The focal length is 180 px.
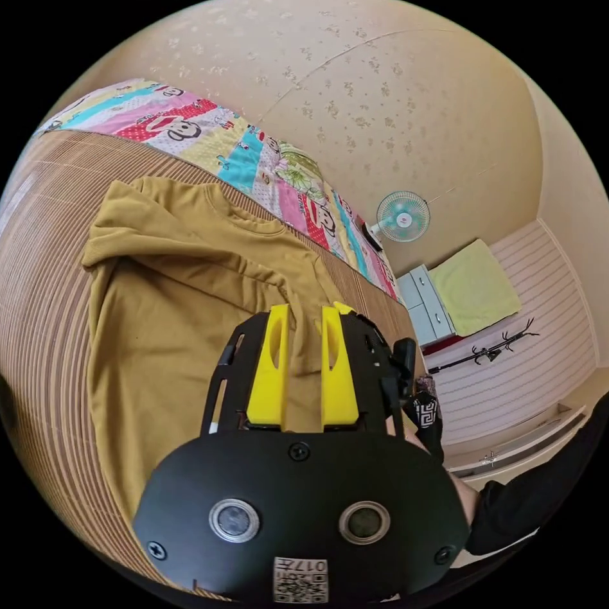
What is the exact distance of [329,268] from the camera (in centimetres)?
53.5

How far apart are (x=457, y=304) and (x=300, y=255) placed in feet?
6.629

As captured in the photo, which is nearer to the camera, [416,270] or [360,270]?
[360,270]

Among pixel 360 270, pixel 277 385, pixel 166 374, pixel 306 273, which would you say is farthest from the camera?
pixel 360 270

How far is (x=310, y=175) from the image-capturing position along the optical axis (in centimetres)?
72.4

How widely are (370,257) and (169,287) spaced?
3.173ft

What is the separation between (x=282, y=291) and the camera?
307 mm

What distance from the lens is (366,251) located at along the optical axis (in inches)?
37.40

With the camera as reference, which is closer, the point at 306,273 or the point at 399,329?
the point at 306,273

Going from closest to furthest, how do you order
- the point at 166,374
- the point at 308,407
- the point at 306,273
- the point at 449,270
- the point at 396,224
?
the point at 166,374
the point at 308,407
the point at 306,273
the point at 396,224
the point at 449,270

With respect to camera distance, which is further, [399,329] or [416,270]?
[416,270]

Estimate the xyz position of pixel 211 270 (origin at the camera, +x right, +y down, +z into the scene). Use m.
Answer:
(-0.127, -0.047, 0.226)

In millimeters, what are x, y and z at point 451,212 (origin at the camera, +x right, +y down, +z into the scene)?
(1367, -879, 1220)

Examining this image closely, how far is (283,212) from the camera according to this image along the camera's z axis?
509 millimetres

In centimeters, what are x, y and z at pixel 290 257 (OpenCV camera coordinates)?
(-3.1, -10.6, 40.2)

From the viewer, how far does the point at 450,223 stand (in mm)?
1332

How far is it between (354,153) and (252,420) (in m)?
1.314

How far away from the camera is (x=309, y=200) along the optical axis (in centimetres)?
69.4

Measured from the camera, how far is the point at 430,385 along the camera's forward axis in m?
0.668

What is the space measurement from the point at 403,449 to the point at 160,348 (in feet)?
0.697

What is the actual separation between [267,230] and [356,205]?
1.126 m

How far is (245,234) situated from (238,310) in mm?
169

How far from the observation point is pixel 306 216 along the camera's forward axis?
0.607 metres
